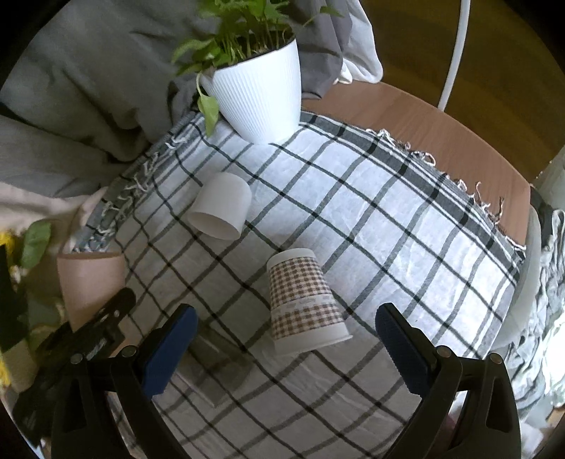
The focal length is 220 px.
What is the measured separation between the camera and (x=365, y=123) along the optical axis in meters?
0.311

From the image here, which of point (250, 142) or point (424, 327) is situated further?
point (250, 142)

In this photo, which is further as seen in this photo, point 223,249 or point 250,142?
point 250,142

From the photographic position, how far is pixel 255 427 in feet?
0.621

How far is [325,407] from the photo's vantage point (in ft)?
0.614

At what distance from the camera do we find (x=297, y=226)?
10.43 inches

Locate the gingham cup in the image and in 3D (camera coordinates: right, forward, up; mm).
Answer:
[304, 300], at (15, 176, -49)

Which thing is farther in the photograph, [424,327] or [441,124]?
[441,124]

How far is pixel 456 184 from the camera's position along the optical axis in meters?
0.235

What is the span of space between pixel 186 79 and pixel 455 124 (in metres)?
0.545

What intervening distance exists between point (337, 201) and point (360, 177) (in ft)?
0.162

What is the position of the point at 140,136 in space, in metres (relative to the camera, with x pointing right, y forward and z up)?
(-0.280, 0.312, 0.202)

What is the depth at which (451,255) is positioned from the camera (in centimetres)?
21.3

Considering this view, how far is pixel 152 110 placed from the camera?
25.7 centimetres

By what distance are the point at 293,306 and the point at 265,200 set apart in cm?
15.8

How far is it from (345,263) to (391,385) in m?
0.154

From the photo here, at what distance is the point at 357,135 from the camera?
11.41 inches

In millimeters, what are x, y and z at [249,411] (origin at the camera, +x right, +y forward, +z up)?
(-44, 199, -203)

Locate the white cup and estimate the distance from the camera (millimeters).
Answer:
(221, 207), 224 millimeters
